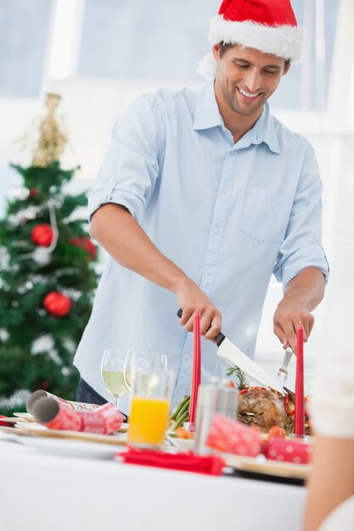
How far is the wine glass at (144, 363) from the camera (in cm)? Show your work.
Opposite edges: (123, 369), (166, 369)
Actual span ≈ 8.7 cm
Span in pixels = 166 − 123 = 43 px
Focal length ≈ 1250 px
Depth = focal length × actual span / span in pixels = 1250 × 8.7 / 43 = 252.9 cm
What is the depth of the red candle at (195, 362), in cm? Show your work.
Opposite edges: (199, 314), (192, 426)
Actual span ≈ 22.6 cm
Span in pixels = √((199 − 192)² + (426 − 314)²) = 112 px
Depth = focal length × actual span / span in pixels = 1250 × 22.6 / 112 = 252.2 cm
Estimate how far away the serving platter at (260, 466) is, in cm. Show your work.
Opposite edges: (219, 455), (310, 470)
Actual span ≈ 14.6 cm
Span in pixels = √((310 − 219)² + (470 − 455)²) = 92 px
Depth = focal length × actual span / span in pixels = 1250 × 14.6 / 92 = 198.4 cm
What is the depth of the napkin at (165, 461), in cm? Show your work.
Opposite edges: (119, 453), (224, 466)
Actual span ≈ 16.8 cm
Span in pixels = √((224 − 119)² + (466 − 453)²) = 106 px
Depth = focal length × actual span / span in pixels = 1250 × 16.8 / 106 = 198.1 cm
